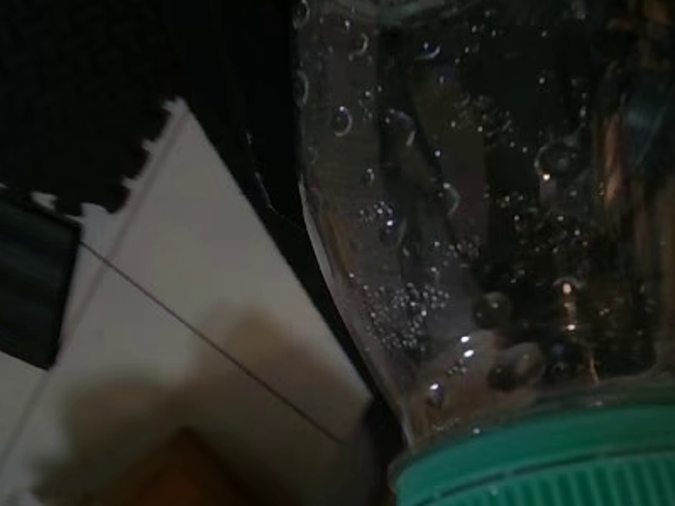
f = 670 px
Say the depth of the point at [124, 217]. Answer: It's about 87 cm away.
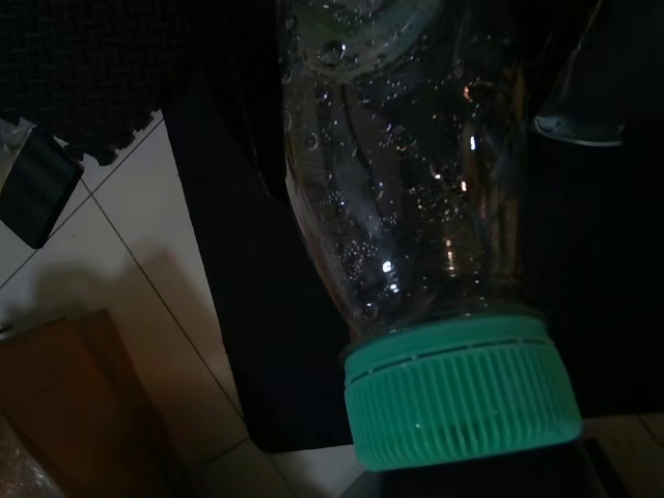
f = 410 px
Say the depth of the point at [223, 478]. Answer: It's about 84 cm away.
